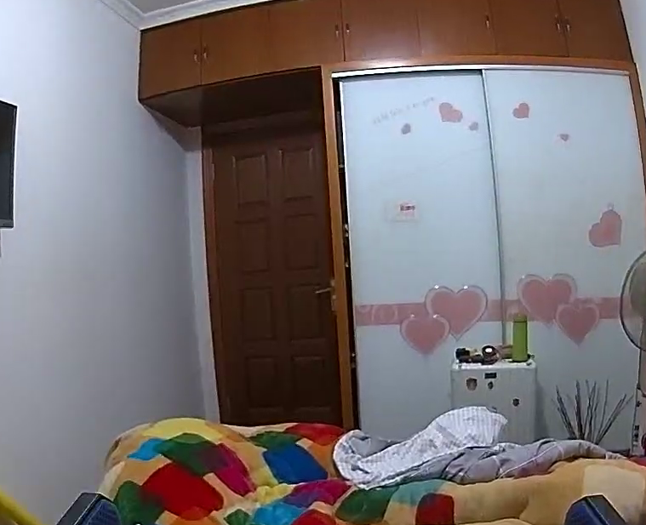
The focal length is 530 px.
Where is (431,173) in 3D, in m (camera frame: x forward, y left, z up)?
(2.335, -0.482, 0.413)

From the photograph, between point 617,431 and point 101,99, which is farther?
point 101,99

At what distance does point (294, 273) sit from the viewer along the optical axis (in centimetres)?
302.8

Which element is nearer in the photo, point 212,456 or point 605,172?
point 212,456

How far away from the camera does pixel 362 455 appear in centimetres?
123.8

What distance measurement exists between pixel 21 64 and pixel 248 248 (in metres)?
1.743

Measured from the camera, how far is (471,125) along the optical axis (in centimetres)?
230.0

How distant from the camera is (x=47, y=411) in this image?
5.501 feet

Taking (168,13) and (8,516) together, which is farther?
(168,13)

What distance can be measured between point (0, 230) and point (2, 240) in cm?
3.5

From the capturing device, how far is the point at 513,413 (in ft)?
6.224

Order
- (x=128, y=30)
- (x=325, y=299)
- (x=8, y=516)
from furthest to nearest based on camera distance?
1. (x=325, y=299)
2. (x=128, y=30)
3. (x=8, y=516)

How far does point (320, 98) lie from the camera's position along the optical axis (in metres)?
2.845

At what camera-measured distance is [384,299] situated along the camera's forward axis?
7.745ft

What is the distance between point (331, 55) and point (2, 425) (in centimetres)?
208.1

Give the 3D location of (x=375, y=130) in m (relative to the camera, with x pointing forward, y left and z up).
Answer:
(2.390, -0.238, 0.617)

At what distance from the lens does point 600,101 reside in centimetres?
217.5

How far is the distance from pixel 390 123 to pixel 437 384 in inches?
47.69

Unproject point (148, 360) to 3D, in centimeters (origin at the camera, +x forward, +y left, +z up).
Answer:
(251.5, 88.0, -47.0)

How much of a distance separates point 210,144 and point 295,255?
35.25 inches

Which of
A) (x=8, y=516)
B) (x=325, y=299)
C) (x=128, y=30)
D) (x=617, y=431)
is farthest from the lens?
(x=325, y=299)

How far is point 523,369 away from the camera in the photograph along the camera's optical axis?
189.2 centimetres

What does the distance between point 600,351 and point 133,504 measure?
2.037 m
